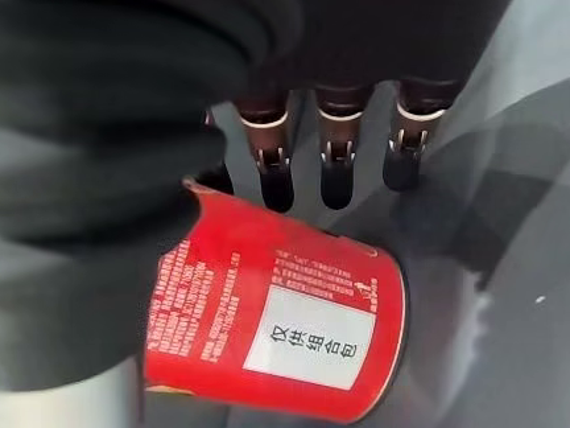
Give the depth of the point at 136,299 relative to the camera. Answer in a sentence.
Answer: From the lens, the point at 136,299 is about 2.5 inches away.
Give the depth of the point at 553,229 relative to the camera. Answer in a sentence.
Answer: From the lens, the point at 553,229 is about 4.8 inches away.
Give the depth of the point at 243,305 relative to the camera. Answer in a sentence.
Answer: From the lens, the point at 243,305 is about 5.2 inches away.
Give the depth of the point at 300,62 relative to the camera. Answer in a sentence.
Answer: From the lens, the point at 300,62 is about 3.4 inches away.
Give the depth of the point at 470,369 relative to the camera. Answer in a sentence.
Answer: From the lens, the point at 470,369 is about 5.1 inches away.
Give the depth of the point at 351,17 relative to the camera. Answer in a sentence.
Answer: From the lens, the point at 351,17 is about 3.0 inches away.
